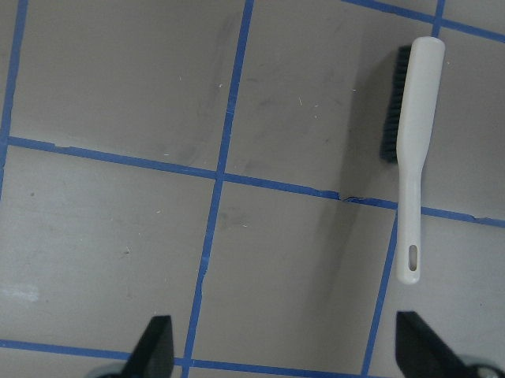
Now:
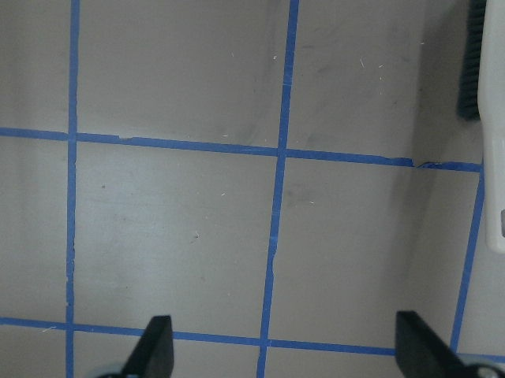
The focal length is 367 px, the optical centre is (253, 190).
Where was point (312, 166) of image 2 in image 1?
[247, 191]
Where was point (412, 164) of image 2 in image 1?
[338, 198]
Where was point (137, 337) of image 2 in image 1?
[53, 354]
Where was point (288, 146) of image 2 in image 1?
[226, 171]
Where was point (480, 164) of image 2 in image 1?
[396, 203]
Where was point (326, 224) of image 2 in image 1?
[256, 247]
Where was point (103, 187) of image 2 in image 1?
[32, 194]
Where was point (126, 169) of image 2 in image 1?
[59, 178]
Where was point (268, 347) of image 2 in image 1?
[191, 367]
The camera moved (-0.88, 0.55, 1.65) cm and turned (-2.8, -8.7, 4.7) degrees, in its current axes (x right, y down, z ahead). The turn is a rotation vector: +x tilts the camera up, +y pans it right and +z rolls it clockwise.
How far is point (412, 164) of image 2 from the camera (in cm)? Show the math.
Same point in image 1: (338, 198)
Lens distortion: small
Corrected for the turn = (338, 198) rotated by (2.8, 8.7, -4.7) degrees = (399, 170)
Shift in x = 399 - 412 = -13 px
Pixels from centre = 399 - 253 = 146 px
Depth = (focal length * move right - pixels from centre * move ahead) / shift = (367 * (-0.88) - 146 * 1.65) / (-13) = (-322.96 - 240.9) / (-13) = -563.86 / (-13) = 43.4 cm
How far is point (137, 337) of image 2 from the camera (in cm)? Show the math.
Same point in image 1: (53, 354)
Lens distortion: small
Corrected for the turn = (53, 354) rotated by (2.8, 8.7, -4.7) degrees = (135, 336)
Shift in x = 135 - 137 = -2 px, too small to triangulate
Depth by eye ≈ 46.1 cm
